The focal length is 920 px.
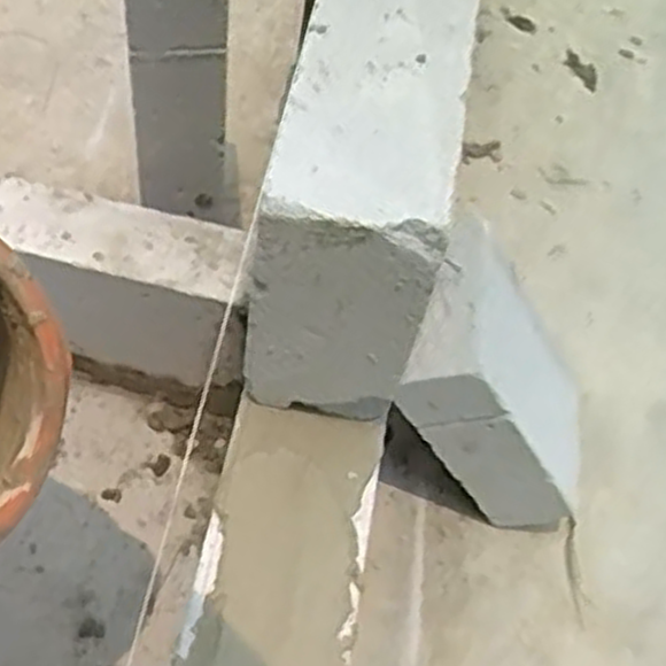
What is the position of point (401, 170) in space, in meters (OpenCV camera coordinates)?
(0.034, -0.086, 0.497)

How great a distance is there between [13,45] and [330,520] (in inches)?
46.78

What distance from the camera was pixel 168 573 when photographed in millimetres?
1010

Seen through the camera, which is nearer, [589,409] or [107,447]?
[107,447]

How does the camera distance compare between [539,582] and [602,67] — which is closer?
[539,582]

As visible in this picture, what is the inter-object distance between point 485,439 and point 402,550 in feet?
0.676

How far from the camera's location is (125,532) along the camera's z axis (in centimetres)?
104.6

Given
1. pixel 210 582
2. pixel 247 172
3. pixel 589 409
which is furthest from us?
pixel 247 172

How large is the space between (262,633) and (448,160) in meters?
0.292

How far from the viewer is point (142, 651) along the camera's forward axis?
0.955m

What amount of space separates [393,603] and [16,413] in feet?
2.055

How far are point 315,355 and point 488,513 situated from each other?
575 millimetres

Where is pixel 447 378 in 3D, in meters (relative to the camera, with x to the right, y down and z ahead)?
(0.100, 0.041, 0.854)

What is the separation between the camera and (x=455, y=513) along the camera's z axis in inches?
43.19

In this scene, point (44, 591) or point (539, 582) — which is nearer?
point (44, 591)

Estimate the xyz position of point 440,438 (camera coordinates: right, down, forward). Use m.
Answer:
(0.105, 0.106, 0.952)

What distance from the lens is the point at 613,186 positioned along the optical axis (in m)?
1.445

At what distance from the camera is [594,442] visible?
1.216 metres

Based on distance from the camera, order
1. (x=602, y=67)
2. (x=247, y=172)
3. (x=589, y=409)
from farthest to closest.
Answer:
(x=602, y=67) > (x=247, y=172) > (x=589, y=409)

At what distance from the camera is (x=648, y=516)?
1.154 m

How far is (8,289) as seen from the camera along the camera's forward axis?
48.8 cm

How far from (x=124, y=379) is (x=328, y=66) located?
0.664 metres

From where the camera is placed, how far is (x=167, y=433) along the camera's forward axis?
112.1cm
